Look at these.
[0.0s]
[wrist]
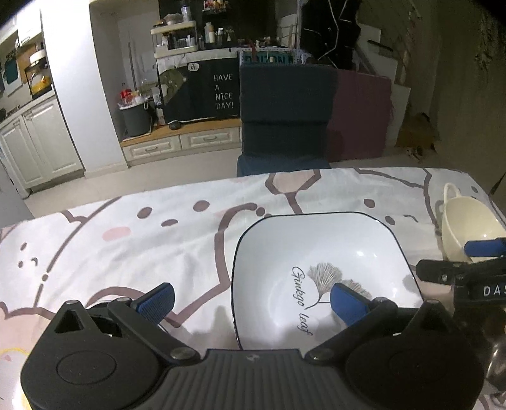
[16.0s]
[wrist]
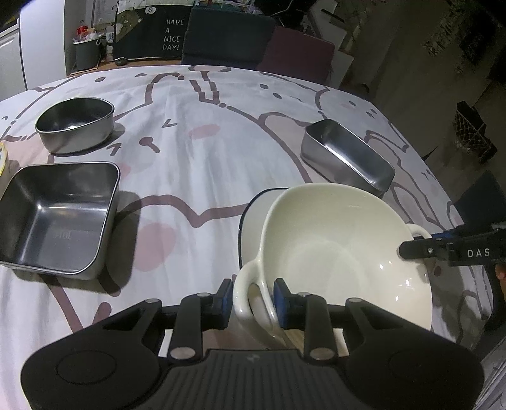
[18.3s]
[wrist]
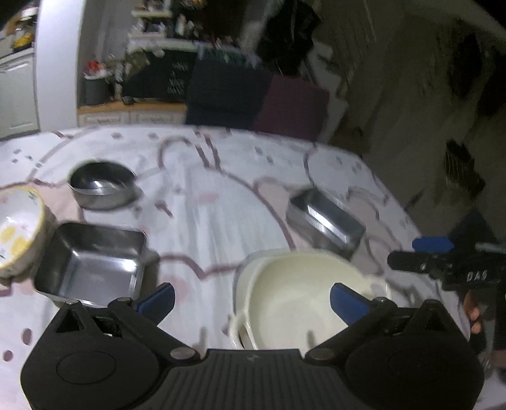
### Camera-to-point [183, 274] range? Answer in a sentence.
As far as I can tell, point [183, 274] is 29 cm from the camera.

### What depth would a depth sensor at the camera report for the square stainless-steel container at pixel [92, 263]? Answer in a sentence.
The square stainless-steel container at pixel [92, 263] lies at roughly 25 cm from the camera.

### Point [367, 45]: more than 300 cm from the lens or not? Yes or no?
no

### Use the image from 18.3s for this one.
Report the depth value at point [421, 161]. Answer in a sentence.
The picture puts point [421, 161] at a depth of 204 cm.

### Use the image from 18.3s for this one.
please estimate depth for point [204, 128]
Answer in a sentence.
Along the camera's viewing axis, point [204, 128] is 56 cm out.

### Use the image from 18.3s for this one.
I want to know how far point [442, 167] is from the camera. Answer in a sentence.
Looking through the camera, point [442, 167] is about 145 cm away.

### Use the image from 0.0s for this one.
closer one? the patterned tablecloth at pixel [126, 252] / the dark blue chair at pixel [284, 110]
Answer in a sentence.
Weighing the patterned tablecloth at pixel [126, 252] against the dark blue chair at pixel [284, 110] for camera distance, the nearer is the patterned tablecloth.

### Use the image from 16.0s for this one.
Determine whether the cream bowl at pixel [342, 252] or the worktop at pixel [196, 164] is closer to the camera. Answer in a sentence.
Checking the cream bowl at pixel [342, 252] against the worktop at pixel [196, 164], the one with less depth is the cream bowl.

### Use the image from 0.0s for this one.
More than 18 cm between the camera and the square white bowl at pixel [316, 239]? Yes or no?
yes

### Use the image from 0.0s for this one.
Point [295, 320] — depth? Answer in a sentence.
From the lens, point [295, 320] is about 22 cm away.

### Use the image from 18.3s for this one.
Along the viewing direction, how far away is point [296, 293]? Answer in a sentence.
The range from the camera to point [296, 293] is 28 cm.

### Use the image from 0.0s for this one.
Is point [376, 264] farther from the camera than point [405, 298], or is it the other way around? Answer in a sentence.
Given point [376, 264] and point [405, 298], the farther one from the lens is point [376, 264].

